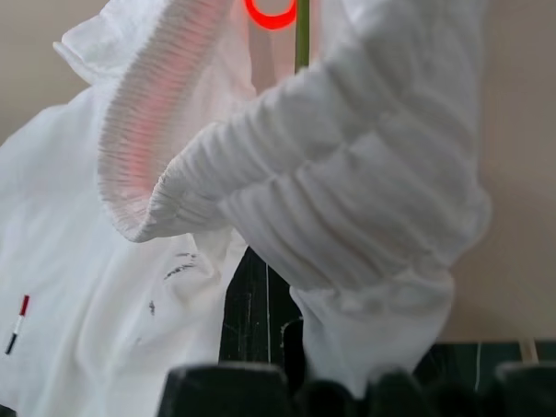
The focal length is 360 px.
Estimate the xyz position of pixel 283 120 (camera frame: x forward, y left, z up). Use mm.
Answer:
(105, -1, 26)

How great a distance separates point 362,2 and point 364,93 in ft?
0.082

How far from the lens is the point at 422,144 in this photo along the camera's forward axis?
0.115 metres

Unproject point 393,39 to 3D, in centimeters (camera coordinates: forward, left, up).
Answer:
(10.1, -3.2, 4.7)

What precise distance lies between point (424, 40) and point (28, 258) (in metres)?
0.266

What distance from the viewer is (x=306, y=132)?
0.357 feet

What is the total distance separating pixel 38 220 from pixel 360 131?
24.2cm

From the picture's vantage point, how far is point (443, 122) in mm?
115

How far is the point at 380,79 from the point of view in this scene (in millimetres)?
104

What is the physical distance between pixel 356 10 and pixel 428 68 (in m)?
0.029

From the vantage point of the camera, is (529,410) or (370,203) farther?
(370,203)

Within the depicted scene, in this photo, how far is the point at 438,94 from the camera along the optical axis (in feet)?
0.367

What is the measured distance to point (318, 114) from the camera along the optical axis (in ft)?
0.349

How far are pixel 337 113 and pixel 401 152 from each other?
2.4 cm

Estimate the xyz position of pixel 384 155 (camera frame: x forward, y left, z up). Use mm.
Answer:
(111, -32, 16)

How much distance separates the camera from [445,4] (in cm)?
11.5

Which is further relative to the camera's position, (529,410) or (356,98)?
(356,98)

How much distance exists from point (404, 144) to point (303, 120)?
0.033m

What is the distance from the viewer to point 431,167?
11.9 cm

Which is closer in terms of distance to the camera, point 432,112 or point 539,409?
point 539,409

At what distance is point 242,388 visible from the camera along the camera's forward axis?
5.5 cm
